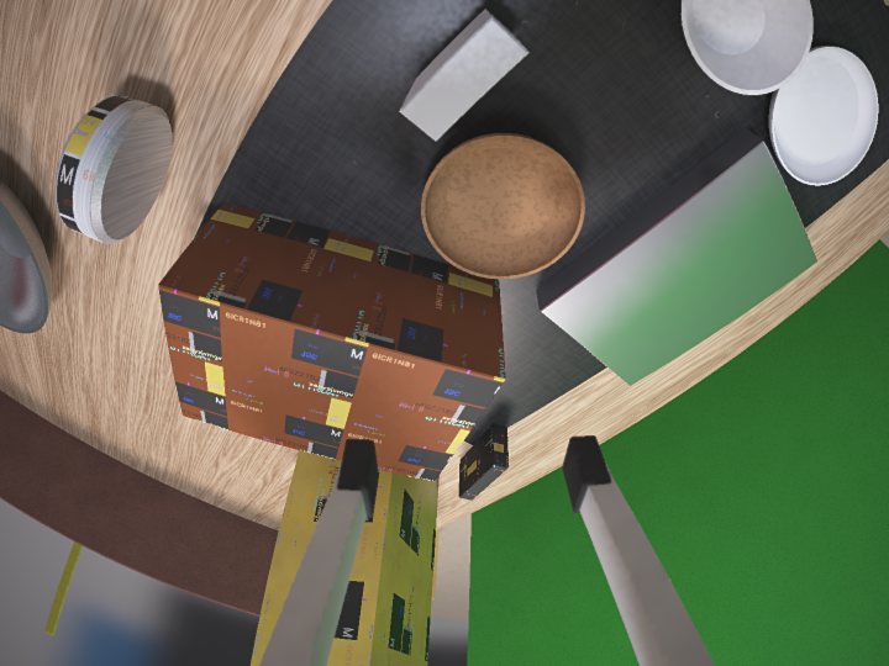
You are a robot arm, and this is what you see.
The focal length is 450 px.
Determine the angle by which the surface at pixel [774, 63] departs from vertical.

32 deg

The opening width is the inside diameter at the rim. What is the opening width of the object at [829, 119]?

9.0 centimetres

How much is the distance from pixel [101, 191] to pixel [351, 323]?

15.2 centimetres

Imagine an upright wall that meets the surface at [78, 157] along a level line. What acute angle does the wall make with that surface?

54 deg

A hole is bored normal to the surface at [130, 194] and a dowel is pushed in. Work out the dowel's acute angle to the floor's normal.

90 deg

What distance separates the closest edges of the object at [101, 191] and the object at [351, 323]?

4.4 centimetres

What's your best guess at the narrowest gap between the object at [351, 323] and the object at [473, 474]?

6.7 centimetres

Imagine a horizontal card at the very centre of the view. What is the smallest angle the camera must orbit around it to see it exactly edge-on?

46 deg

